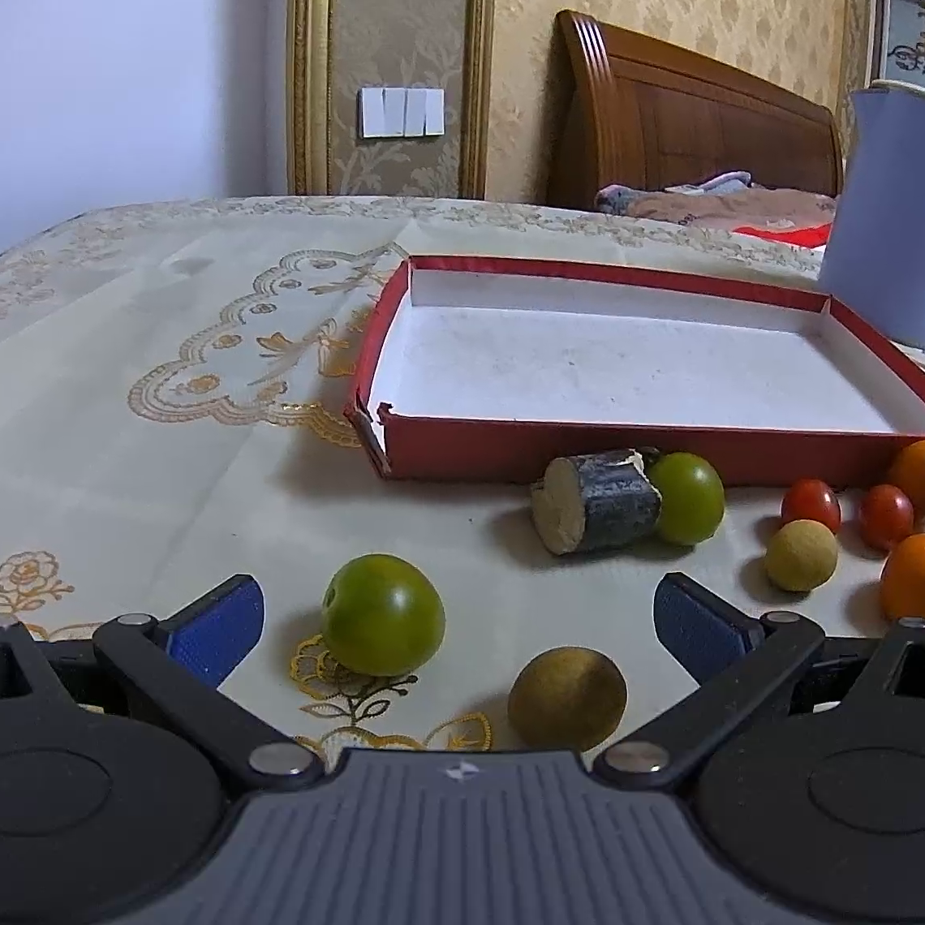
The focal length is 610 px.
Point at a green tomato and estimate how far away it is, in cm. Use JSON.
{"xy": [383, 613], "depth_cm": 15.2}
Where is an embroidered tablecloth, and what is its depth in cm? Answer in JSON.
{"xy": [61, 398], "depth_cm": 28.1}
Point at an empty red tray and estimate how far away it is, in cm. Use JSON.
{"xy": [642, 361], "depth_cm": 34.5}
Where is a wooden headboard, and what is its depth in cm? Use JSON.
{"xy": [694, 114], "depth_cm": 139.3}
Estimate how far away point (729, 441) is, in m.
0.23
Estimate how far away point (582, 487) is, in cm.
19.9
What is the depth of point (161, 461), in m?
0.24
